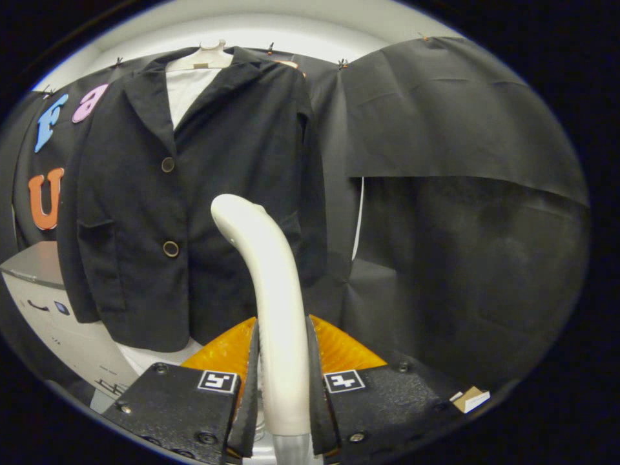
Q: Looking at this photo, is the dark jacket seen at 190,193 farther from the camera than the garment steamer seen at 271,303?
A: yes
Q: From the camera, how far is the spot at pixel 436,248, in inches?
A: About 21.6 in.
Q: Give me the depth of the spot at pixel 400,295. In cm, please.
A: 68.2 cm, roughly.
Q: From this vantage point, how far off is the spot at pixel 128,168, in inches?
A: The depth is 6.4 in.
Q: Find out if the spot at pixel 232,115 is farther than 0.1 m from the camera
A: yes
